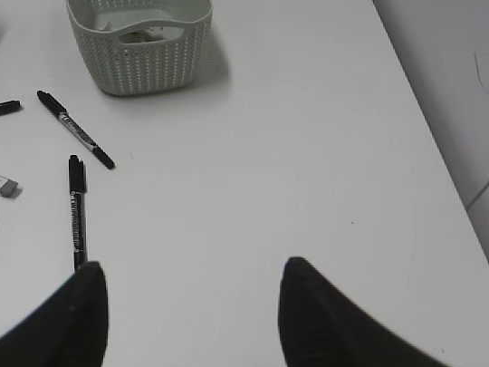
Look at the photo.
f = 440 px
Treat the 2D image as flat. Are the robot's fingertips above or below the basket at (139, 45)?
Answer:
below
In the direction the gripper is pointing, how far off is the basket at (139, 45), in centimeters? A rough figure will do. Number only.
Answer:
38
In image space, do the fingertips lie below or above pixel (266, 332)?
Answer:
above
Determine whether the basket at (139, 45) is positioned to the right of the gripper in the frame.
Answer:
no
